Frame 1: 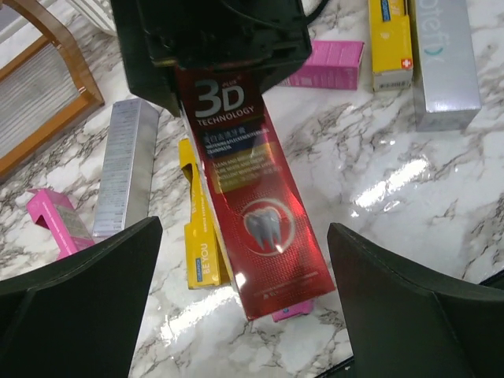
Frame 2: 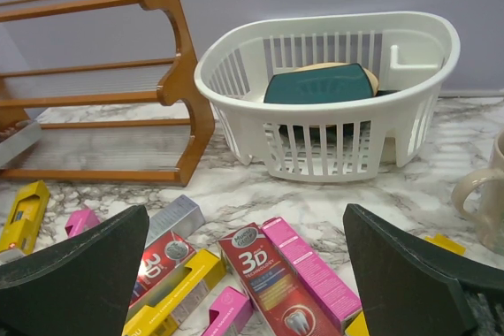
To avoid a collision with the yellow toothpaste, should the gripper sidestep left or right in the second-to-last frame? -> left
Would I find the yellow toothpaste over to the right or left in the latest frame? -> left
